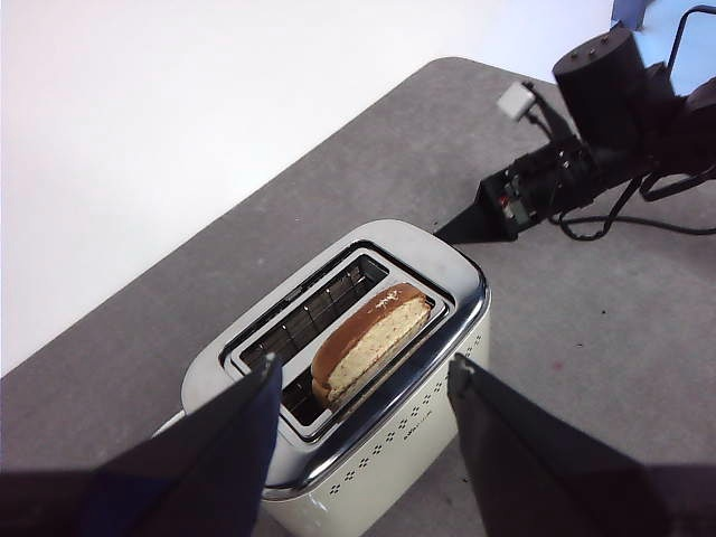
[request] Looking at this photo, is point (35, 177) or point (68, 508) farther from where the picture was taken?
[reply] Point (35, 177)
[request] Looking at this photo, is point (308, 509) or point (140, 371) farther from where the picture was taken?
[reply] Point (140, 371)
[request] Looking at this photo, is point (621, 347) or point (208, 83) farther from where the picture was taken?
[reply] Point (208, 83)
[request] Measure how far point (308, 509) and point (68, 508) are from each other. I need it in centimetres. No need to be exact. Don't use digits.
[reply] Thirty-five centimetres
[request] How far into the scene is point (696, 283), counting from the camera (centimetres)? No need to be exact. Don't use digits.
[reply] Fifty-nine centimetres
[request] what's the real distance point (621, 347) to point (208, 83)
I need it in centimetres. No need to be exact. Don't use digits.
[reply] Sixty-one centimetres
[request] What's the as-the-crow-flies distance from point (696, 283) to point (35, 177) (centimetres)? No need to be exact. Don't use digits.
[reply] Seventy-seven centimetres
